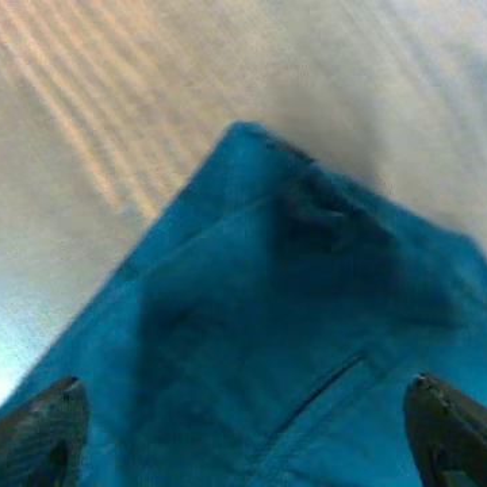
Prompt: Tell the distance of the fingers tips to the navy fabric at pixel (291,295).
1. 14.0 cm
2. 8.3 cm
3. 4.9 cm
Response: 1.

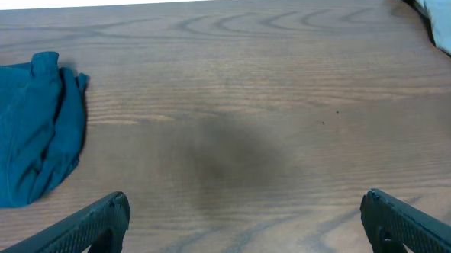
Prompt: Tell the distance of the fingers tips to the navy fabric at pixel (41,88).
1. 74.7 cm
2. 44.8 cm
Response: 2.

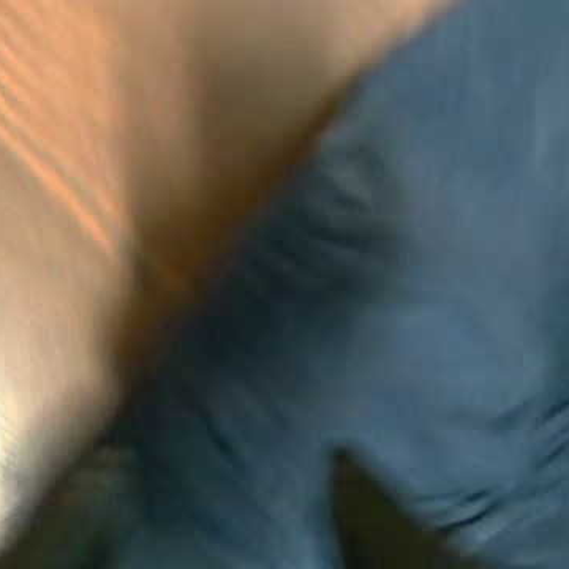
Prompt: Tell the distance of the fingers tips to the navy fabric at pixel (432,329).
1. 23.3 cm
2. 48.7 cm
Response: 1.

